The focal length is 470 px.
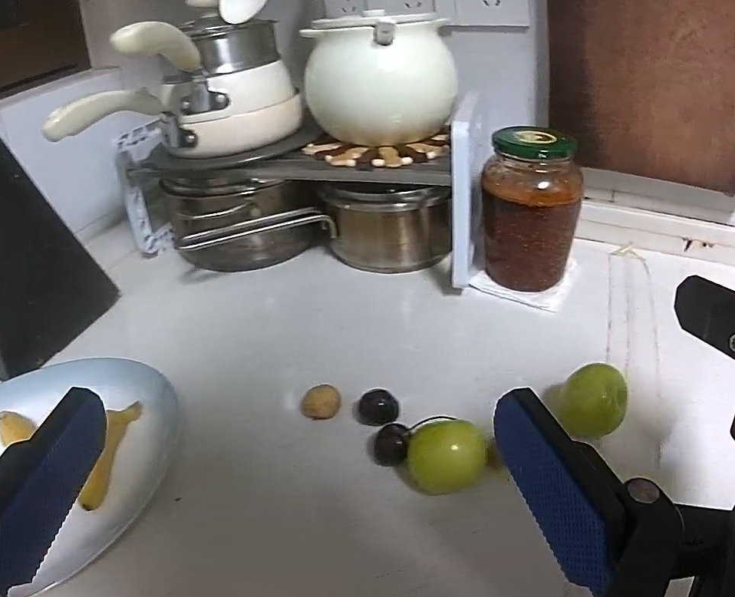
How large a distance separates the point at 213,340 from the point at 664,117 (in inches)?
20.26

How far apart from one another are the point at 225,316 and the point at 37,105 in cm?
33.5

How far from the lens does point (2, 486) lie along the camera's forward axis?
60 millimetres

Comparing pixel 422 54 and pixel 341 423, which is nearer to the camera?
pixel 341 423

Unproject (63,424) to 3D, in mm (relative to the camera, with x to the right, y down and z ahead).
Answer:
(-62, 28, 81)

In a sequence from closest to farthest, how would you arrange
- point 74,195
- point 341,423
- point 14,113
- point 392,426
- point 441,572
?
point 441,572 → point 392,426 → point 341,423 → point 14,113 → point 74,195

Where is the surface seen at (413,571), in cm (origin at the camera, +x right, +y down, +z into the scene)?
(3.1, 15.5, 23.6)

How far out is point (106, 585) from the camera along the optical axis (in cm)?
21.7

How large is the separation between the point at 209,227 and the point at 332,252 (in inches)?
5.75

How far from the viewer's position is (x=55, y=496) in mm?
73

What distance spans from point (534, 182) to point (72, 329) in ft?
1.55

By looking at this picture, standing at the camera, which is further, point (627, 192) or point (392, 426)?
point (627, 192)

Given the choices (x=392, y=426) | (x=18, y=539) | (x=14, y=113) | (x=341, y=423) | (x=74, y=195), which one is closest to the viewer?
(x=18, y=539)

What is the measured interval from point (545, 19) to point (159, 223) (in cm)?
52.7

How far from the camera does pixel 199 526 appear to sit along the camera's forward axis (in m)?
0.26

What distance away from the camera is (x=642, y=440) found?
0.29 m

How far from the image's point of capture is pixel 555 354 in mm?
378

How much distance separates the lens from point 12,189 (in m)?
0.32

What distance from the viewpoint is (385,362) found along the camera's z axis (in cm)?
38.8

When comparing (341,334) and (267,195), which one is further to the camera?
(267,195)

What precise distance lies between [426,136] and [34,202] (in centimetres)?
38.6

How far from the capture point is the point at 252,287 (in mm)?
497

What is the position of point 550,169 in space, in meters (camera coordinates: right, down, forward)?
(0.164, -0.109, 0.384)
